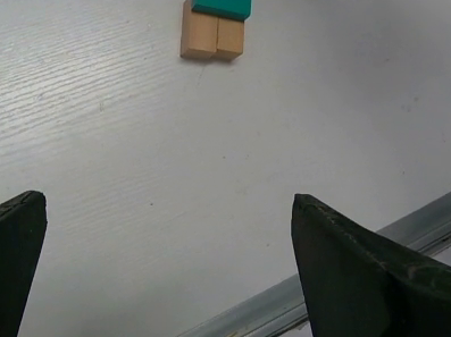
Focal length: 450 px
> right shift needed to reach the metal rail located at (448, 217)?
yes
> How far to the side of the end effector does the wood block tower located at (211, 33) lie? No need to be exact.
right: 1 inch
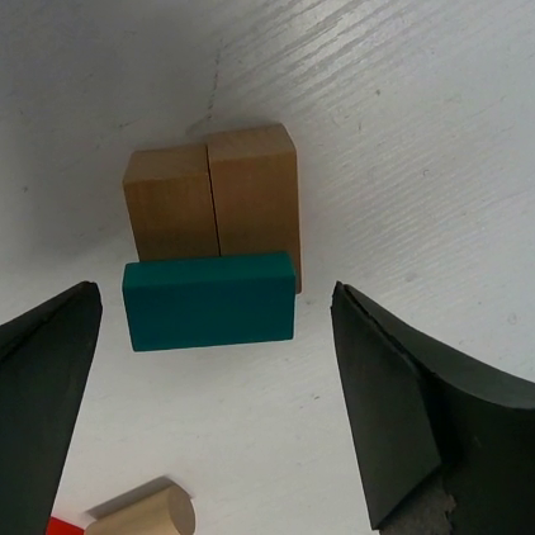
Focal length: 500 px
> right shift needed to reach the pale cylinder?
no
